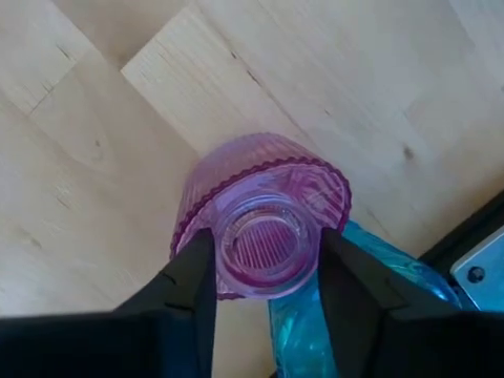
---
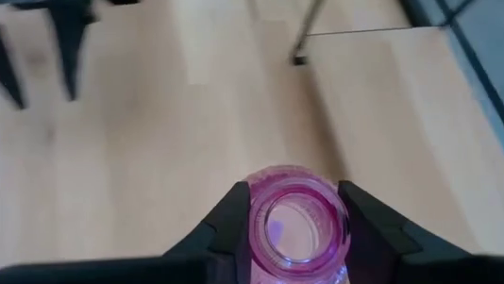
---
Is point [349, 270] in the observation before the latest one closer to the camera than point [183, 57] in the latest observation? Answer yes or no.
yes
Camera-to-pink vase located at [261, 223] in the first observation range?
110 millimetres
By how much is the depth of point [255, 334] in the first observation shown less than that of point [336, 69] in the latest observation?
131 millimetres
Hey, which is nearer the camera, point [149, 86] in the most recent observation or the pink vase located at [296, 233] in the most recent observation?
the pink vase located at [296, 233] in the most recent observation
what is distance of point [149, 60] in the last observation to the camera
358 millimetres
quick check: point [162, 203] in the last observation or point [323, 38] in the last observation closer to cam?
point [162, 203] in the last observation
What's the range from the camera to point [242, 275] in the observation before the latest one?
108 millimetres
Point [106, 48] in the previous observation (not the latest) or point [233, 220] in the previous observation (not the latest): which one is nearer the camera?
point [233, 220] in the previous observation (not the latest)
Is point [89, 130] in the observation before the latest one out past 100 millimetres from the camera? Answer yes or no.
yes
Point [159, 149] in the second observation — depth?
321 millimetres
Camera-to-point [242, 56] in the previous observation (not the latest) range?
162 millimetres
